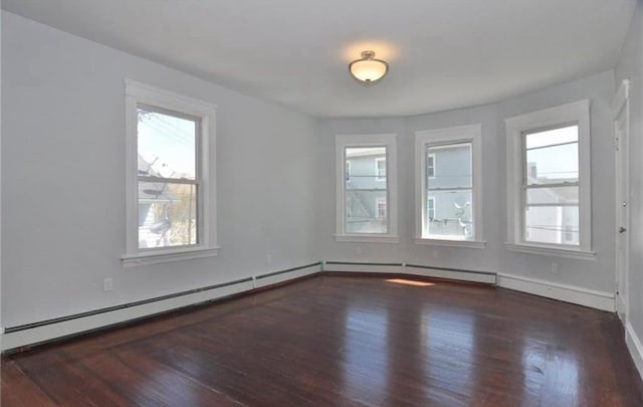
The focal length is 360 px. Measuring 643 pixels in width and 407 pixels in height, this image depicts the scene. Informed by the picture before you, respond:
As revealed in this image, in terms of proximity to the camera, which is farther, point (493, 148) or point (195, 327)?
point (493, 148)

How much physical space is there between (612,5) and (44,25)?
4402mm

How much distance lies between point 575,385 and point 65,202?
4053 mm

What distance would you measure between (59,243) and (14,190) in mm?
529

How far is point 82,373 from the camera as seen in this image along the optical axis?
246 cm

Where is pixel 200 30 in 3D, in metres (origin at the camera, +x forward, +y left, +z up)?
(3.01, 1.02, 1.45)

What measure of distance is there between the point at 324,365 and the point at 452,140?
13.5 ft

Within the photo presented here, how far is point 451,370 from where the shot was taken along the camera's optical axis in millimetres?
2473

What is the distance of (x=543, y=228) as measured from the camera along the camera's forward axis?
4598mm

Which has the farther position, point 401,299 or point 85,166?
point 401,299

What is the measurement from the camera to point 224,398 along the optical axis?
7.01 feet

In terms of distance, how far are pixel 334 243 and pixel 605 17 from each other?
14.4 feet

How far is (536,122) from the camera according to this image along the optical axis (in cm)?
457

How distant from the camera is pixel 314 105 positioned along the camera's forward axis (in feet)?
17.1

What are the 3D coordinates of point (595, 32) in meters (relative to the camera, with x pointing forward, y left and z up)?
(3.02, -2.31, 1.44)

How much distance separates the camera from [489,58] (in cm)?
355

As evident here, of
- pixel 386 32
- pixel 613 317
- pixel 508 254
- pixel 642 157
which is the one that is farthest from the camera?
pixel 508 254

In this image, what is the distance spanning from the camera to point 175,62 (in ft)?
12.1

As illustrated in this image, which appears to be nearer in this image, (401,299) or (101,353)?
(101,353)

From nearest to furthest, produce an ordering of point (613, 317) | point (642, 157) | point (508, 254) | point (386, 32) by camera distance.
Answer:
point (642, 157) → point (386, 32) → point (613, 317) → point (508, 254)

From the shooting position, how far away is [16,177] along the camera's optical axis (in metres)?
2.77

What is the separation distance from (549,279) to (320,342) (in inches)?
125

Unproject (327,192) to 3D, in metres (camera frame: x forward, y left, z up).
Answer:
(6.10, -0.09, 0.19)
